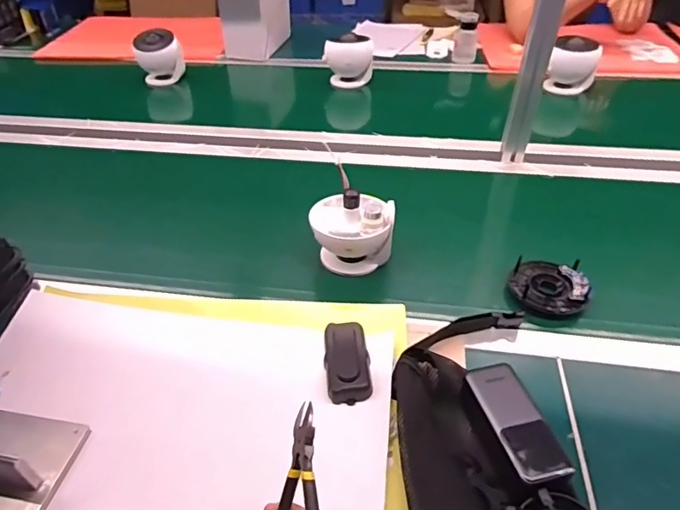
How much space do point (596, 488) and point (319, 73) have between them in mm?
1500

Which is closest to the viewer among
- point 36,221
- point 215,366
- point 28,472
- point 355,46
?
point 28,472

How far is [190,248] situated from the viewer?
87.5 cm

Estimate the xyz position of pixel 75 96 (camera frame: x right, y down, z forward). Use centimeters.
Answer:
(-76.8, -45.6, 143.5)

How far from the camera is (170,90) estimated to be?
1.330 meters

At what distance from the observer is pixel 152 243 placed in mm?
841

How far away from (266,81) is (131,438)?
120.0 cm

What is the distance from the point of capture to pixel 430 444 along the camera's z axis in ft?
1.609

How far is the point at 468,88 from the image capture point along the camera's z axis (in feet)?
4.733

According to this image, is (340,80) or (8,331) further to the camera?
(340,80)

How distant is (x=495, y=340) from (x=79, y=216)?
2.074 feet

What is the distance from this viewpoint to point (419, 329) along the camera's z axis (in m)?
0.646

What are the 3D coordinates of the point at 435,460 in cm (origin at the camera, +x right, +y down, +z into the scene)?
(9.2, 20.0, 47.9)

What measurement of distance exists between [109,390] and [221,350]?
0.445ft

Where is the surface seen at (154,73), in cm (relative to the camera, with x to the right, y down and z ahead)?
(-48.3, -46.6, 129.1)

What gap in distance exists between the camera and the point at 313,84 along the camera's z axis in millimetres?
1701

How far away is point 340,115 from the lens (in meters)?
1.324

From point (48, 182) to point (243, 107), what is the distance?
0.846 m

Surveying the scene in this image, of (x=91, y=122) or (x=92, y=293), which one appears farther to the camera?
(x=91, y=122)

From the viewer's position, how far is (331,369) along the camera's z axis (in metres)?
0.568

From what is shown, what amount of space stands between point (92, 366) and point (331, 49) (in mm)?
951

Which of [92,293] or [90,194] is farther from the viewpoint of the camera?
[90,194]

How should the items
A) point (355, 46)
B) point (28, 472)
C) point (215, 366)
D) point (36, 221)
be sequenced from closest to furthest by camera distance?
point (28, 472)
point (215, 366)
point (36, 221)
point (355, 46)
